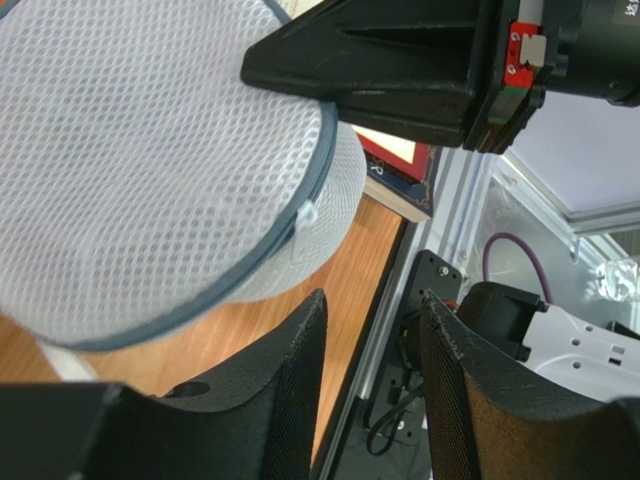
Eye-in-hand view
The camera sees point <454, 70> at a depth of 0.152 m.
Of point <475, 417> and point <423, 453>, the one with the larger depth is point <423, 453>.
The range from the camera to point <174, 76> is 0.185 m.
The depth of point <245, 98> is 0.176 m.
